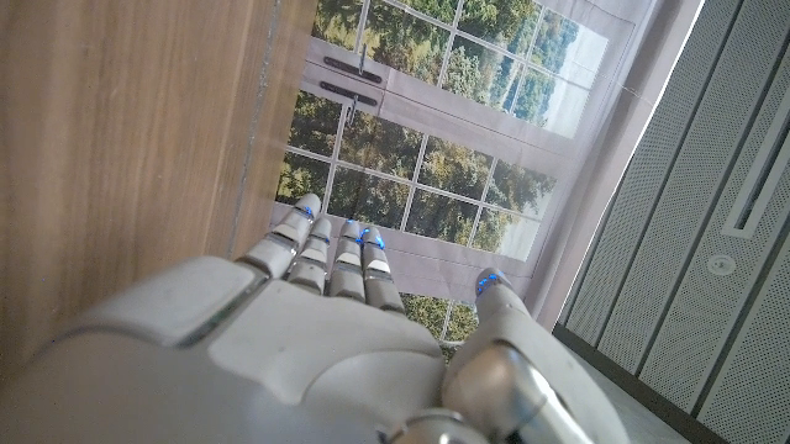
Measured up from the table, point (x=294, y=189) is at 0.035 m.
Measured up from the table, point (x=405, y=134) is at 0.248 m.
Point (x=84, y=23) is 0.000 m above the table.
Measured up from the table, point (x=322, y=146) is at 0.072 m.
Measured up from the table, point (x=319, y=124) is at 0.055 m.
